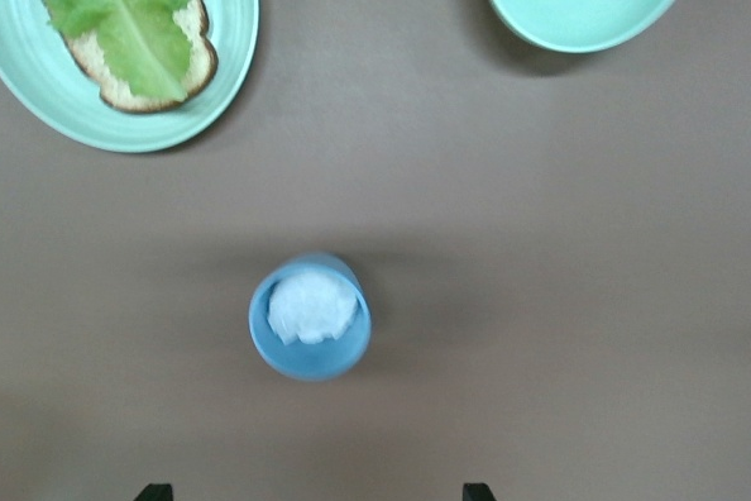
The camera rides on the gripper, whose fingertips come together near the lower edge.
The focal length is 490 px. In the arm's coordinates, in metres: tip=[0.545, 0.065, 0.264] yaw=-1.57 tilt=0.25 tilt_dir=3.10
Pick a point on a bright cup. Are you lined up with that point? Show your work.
Bright cup: at (323, 361)
Spot straight below the gripper: (338, 298)
Gap right in the picture ≈ -0.011 m
Gap up in the picture ≈ -0.037 m
Picture right, in the arm's axes = (cos(yaw), sin(yaw)) = (cos(-1.57), sin(-1.57)) = (0.001, -1.000)
Picture up, in the arm's axes = (-sin(yaw), cos(yaw)) = (1.000, 0.001)
Move = gap right · picture right + gap up · picture up = -0.011 · (0.001, -1.000) + (-0.037) · (1.000, 0.001) = (-0.037, 0.011) m
Goal = tip + move = (0.545, 0.065) + (-0.037, 0.011) = (0.508, 0.076) m
Length of the move = √((-0.037)² + 0.011²) = 0.039 m
Lined up (within 0.02 m)? 0.039 ≥ 0.02, so no
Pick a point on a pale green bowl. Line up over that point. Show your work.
Pale green bowl: at (567, 25)
Spot straight below the gripper: (338, 298)
Gap right in the picture ≈ 0.162 m
Gap up in the picture ≈ 0.187 m
Picture right, in the arm's axes = (cos(yaw), sin(yaw)) = (cos(-1.57), sin(-1.57)) = (0.001, -1.000)
Picture up, in the arm's axes = (-sin(yaw), cos(yaw)) = (1.000, 0.001)
Move = gap right · picture right + gap up · picture up = 0.162 · (0.001, -1.000) + 0.187 · (1.000, 0.001) = (0.187, -0.162) m
Goal = tip + move = (0.545, 0.065) + (0.187, -0.162) = (0.732, -0.097) m
Length of the move = √(0.187² + (-0.162)²) = 0.247 m
Lined up already (within 0.02 m)? 0.247 ≥ 0.02, so no
